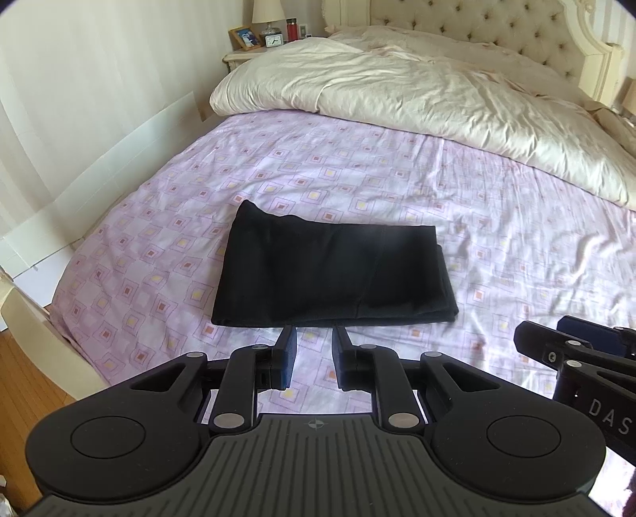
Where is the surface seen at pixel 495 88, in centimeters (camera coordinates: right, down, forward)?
(63.2, -61.4, 74.9)

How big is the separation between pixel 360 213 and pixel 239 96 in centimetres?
52.7

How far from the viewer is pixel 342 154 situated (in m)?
0.582

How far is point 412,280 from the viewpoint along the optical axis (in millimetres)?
358

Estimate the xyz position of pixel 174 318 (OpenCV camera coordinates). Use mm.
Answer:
(-186, 70, 368)

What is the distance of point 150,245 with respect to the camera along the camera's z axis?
0.448 metres

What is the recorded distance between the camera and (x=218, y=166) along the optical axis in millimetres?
579

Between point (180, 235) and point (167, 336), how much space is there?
18.0 cm

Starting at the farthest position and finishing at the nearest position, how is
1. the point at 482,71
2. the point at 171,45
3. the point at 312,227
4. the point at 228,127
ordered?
the point at 171,45, the point at 482,71, the point at 228,127, the point at 312,227

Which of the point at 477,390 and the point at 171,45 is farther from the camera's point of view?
the point at 171,45

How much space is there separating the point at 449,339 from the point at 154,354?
1.245 ft

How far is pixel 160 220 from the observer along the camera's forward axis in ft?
1.595

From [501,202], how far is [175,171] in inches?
26.91

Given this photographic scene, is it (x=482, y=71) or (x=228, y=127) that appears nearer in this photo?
(x=228, y=127)

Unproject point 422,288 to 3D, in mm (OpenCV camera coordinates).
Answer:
(135, 27, 347)

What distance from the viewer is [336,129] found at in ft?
2.153

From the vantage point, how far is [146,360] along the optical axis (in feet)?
1.105

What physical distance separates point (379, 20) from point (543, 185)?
4.479ft

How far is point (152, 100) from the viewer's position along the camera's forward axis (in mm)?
1082

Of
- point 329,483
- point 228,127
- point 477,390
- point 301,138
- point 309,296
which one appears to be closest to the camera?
point 329,483

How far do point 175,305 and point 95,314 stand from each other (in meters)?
0.151

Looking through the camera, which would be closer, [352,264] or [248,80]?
[352,264]

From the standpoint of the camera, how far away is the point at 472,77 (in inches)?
31.66
